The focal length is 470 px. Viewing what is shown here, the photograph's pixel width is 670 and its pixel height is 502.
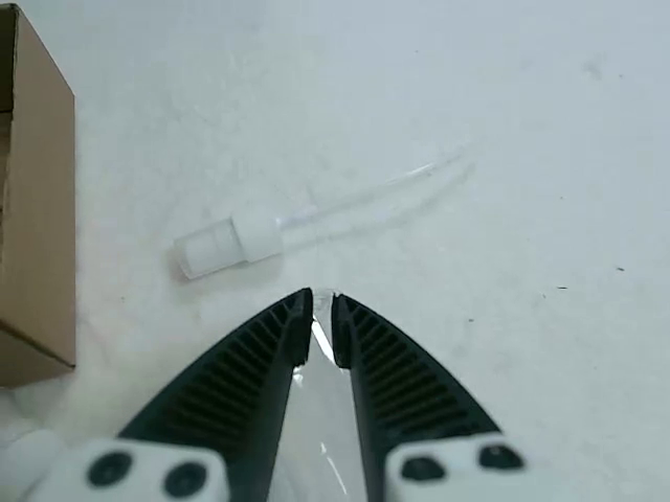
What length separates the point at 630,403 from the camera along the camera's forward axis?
0.542 ft

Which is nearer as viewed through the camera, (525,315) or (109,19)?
(525,315)

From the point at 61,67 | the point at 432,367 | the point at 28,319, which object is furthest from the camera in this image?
the point at 61,67

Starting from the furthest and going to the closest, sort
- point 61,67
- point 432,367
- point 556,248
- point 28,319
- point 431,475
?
point 61,67 > point 556,248 > point 28,319 > point 432,367 > point 431,475

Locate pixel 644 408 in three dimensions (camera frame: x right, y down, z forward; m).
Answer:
(0.104, 0.055, 0.164)

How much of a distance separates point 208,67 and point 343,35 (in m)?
0.079

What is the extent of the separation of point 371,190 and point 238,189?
0.200ft

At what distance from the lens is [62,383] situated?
0.171 metres

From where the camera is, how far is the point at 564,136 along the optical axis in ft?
0.754

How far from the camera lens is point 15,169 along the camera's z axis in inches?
6.24

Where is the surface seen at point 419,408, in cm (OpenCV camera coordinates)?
(1.4, 3.0, 9.1)

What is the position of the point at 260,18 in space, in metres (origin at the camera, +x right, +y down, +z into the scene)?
(-0.051, -0.139, 0.283)

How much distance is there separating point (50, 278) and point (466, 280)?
15.6cm

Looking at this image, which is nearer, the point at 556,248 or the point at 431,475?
the point at 431,475

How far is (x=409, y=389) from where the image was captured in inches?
3.84

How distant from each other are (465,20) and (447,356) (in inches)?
8.09

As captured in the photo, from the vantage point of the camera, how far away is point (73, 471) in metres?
0.071

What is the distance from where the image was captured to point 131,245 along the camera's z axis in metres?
0.202

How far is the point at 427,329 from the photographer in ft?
0.590

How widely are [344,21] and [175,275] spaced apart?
183mm

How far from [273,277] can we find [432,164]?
0.303 ft

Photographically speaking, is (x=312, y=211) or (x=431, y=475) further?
(x=312, y=211)

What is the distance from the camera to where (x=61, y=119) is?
216 mm
